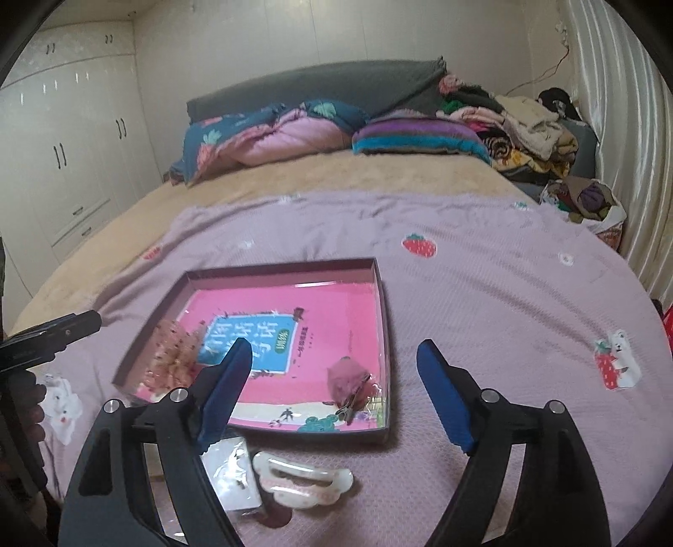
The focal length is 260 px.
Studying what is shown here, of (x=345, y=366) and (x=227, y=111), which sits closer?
(x=345, y=366)

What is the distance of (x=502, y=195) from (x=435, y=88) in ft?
4.887

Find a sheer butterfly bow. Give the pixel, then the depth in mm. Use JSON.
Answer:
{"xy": [170, 358], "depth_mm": 245}

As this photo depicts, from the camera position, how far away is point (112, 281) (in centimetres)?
39.0

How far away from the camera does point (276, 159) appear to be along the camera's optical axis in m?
1.165

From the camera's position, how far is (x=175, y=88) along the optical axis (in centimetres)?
167.8

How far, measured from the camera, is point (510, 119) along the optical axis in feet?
3.591

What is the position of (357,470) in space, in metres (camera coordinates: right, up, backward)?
(0.018, -0.155, -0.164)

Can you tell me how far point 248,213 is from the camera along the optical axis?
59.3 cm

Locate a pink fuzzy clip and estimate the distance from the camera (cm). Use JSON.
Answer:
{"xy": [349, 377], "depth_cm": 20.6}

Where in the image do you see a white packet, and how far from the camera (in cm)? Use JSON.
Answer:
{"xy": [231, 476], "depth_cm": 14.1}

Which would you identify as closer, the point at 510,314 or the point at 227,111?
the point at 510,314

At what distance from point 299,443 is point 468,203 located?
0.579 metres

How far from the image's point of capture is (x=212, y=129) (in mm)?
1086

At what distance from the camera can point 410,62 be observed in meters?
1.417

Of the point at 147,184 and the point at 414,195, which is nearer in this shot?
the point at 414,195

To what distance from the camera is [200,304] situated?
36.0 cm

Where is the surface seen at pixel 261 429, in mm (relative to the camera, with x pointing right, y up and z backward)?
(-56, -118, -168)

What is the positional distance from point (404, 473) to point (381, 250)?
0.317m

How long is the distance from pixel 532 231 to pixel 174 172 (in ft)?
5.641
